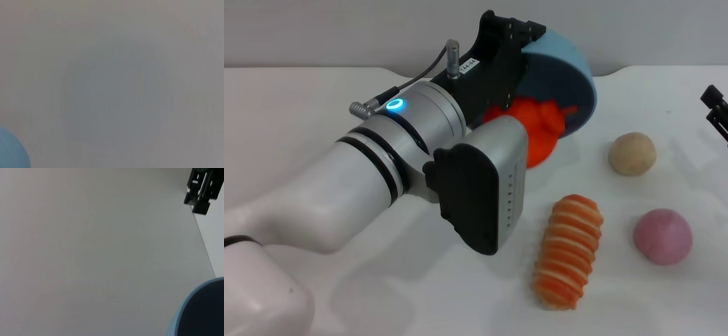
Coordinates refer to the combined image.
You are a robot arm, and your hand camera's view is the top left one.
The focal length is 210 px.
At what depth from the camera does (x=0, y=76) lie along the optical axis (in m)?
0.423

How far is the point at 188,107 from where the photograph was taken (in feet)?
1.060

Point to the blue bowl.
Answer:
(10, 151)

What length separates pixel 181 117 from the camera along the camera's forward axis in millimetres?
324

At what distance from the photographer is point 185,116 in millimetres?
323

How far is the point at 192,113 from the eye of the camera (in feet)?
1.057

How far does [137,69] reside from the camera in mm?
342
